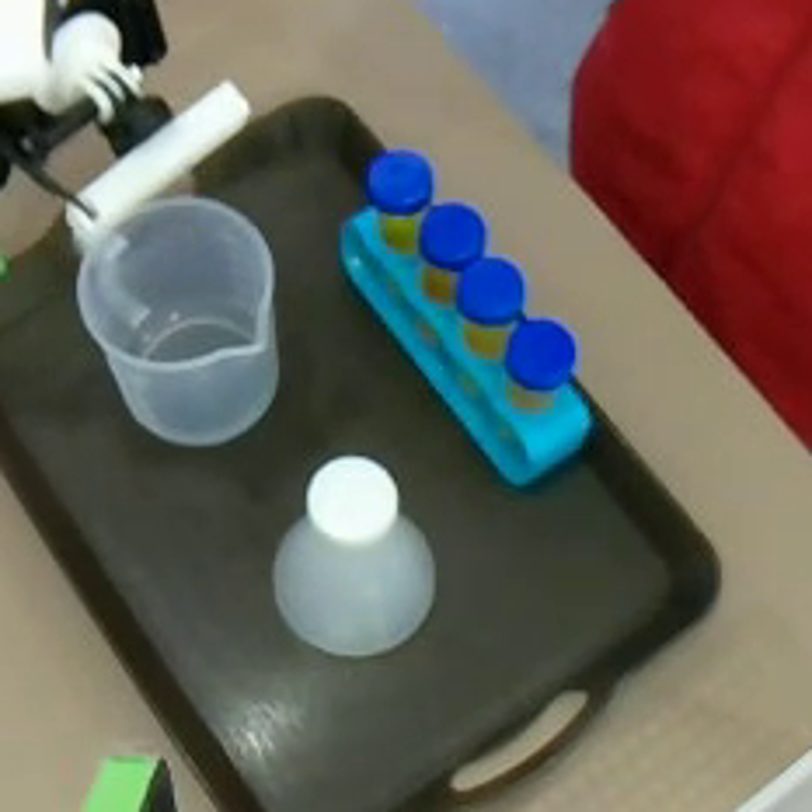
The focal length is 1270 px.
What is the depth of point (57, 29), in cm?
42.3
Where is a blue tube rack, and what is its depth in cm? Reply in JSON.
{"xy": [524, 444], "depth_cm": 64.5}
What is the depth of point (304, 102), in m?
0.75
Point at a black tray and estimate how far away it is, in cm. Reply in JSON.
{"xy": [573, 576], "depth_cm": 67.4}
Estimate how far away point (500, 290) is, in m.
0.61
